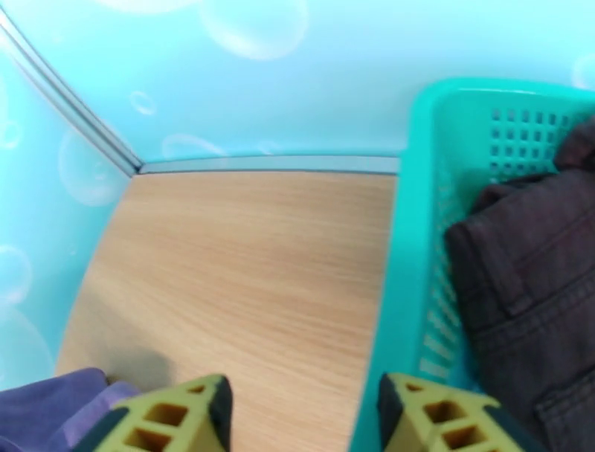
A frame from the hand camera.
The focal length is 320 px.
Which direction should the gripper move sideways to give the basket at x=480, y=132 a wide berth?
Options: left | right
left

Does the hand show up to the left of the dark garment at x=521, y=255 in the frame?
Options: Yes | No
Yes

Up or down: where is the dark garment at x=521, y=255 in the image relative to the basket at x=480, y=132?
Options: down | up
down

